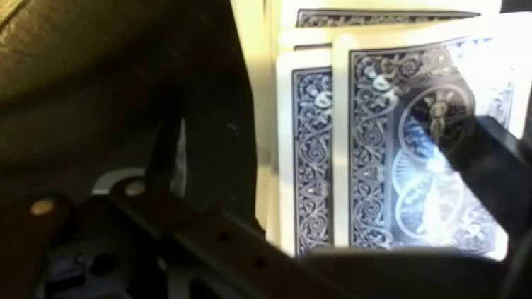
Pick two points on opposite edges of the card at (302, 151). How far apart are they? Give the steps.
Physical size ~ 1.5 cm
Edges: (278, 152), (330, 151)
Size in pixels = sqrt((330 - 278)**2 + (152 - 151)**2) = 52 px
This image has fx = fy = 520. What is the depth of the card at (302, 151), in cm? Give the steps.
Depth = focal length * physical size / size in pixels = 520 * 1.5 / 52 = 15.0 cm
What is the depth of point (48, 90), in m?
0.156
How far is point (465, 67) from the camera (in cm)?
14.7
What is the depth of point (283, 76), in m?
0.143
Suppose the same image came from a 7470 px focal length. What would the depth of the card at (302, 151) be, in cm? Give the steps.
Depth = focal length * physical size / size in pixels = 7470 * 1.5 / 52 = 215.5 cm
